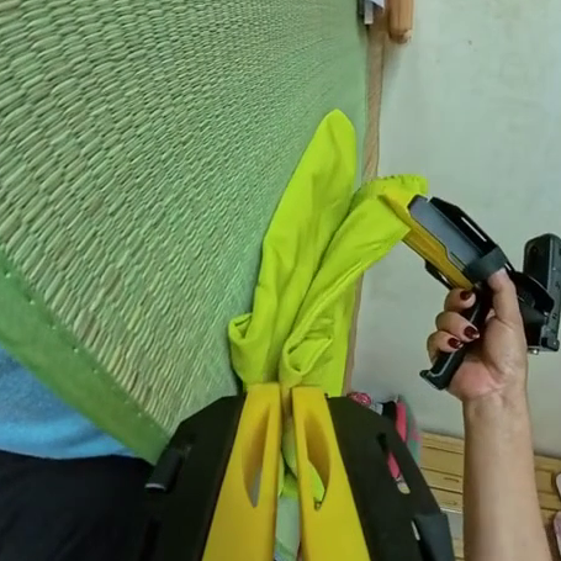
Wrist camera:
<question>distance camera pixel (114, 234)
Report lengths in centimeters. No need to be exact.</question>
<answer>13 centimeters.</answer>
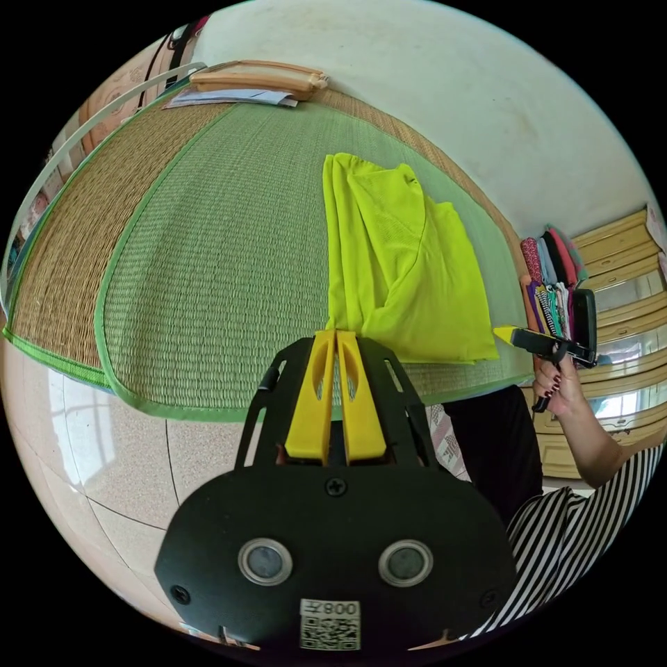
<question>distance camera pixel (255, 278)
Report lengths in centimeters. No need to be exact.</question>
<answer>26 centimeters.</answer>
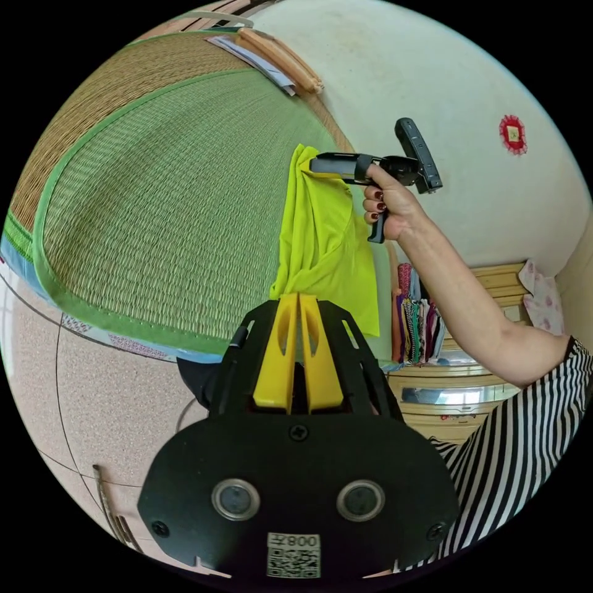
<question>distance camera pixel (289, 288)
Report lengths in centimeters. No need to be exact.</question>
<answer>27 centimeters.</answer>
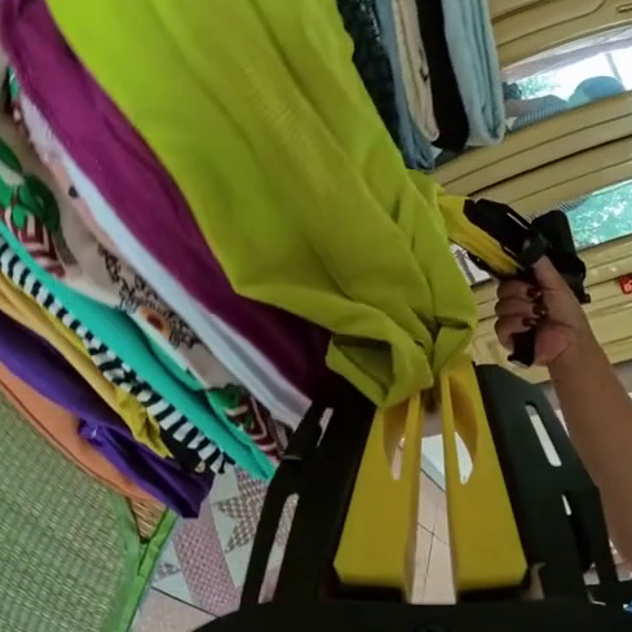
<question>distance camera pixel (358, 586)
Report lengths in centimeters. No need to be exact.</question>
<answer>6 centimeters.</answer>
